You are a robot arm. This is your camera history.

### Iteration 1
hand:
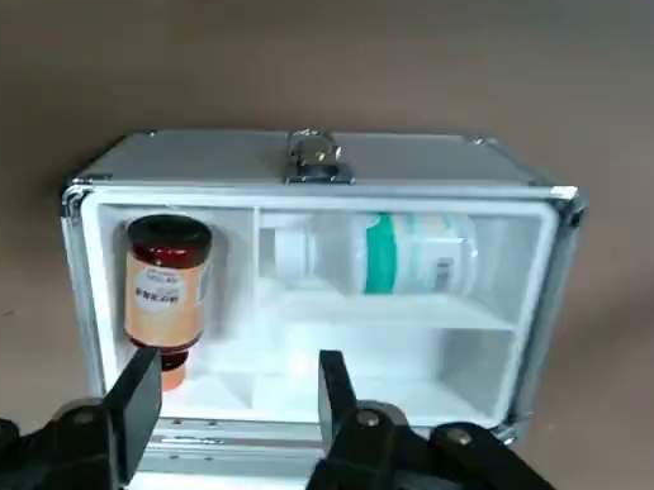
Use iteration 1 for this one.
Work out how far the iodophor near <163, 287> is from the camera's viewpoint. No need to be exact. It's 24 cm away.

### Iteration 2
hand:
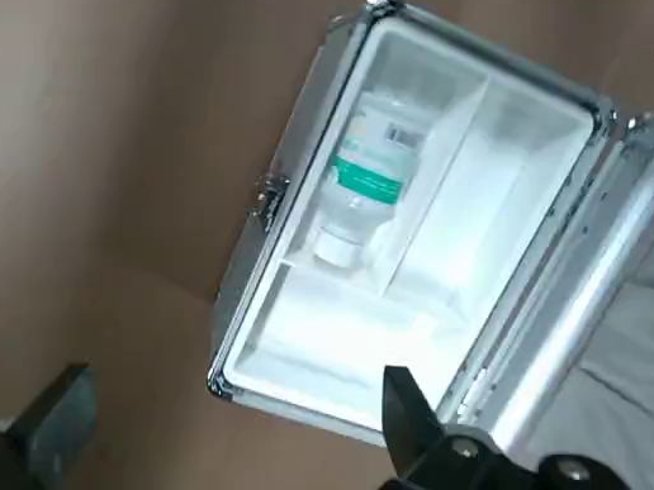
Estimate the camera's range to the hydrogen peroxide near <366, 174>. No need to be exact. 27 cm from the camera.
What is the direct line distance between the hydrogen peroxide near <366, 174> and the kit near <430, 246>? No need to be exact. Roughly 9 cm.

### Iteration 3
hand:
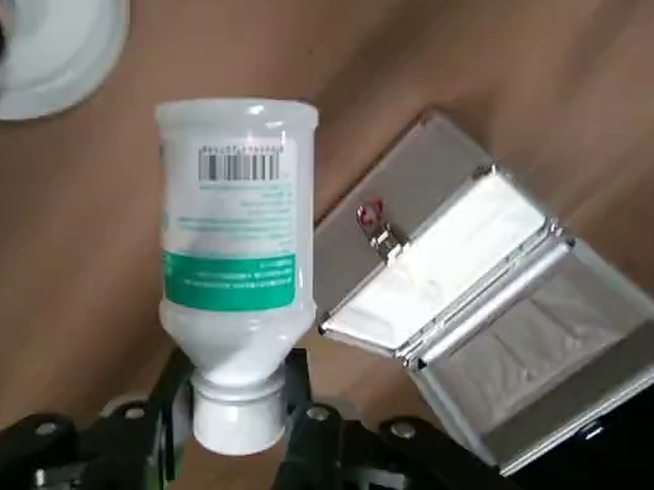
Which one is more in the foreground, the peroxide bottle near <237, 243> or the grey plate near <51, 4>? The closer one is the peroxide bottle.
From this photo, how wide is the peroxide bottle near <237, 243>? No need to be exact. It measures about 4 cm.
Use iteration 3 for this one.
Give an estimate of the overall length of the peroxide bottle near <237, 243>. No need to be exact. My estimate is 10 cm.
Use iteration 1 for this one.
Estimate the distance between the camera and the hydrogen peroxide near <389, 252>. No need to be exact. Approximately 24 cm.
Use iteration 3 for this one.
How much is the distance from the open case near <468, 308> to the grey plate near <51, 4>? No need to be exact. ~53 cm
